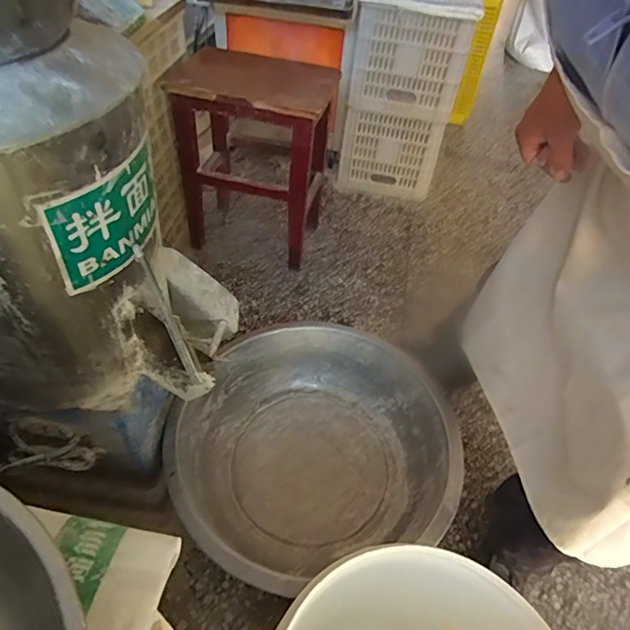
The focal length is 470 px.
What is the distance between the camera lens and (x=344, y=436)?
1029 mm

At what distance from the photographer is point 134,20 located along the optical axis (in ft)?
2.899

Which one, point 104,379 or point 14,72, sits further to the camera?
point 104,379

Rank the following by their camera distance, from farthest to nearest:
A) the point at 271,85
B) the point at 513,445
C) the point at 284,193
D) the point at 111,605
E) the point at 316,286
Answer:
the point at 316,286
the point at 284,193
the point at 271,85
the point at 513,445
the point at 111,605

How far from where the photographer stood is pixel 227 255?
139.9cm

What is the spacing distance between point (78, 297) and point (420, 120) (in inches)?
50.96

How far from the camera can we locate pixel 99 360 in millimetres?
607

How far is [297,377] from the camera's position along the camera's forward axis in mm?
1099

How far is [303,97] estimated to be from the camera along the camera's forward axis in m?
1.055

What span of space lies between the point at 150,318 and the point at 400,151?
1.243 metres

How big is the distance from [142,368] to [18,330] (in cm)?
19.6

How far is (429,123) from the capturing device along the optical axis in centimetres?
149.9

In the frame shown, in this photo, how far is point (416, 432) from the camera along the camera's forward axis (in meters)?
0.973

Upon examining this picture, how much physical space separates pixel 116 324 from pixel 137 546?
13.49 inches

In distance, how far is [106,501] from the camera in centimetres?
87.2

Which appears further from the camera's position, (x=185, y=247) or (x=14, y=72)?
(x=185, y=247)

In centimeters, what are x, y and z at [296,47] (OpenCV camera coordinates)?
(-6.1, -86.8, 152.4)

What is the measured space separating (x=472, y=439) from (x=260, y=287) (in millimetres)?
681

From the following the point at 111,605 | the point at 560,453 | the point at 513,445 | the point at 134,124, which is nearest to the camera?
the point at 111,605

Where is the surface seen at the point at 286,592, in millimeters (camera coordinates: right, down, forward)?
(-44, 424, 717)

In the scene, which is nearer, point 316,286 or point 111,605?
point 111,605

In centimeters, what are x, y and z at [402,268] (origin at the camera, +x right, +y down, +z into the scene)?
(26.8, -14.2, 143.4)

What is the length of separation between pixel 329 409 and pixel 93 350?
598 millimetres
